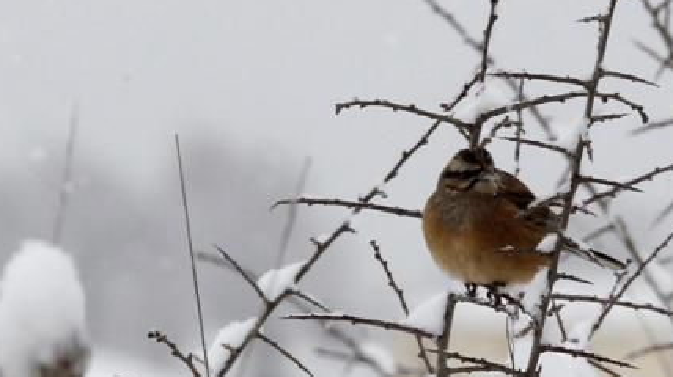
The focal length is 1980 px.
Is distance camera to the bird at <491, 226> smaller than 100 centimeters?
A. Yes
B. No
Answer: A. Yes
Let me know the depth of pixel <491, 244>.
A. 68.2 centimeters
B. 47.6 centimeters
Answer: A. 68.2 centimeters
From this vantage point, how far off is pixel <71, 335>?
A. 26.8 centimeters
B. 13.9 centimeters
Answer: A. 26.8 centimeters
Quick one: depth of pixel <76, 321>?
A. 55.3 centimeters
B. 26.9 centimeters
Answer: B. 26.9 centimeters
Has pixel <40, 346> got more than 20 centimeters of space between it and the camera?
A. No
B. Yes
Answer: B. Yes
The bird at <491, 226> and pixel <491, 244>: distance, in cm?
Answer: 0.6 centimeters
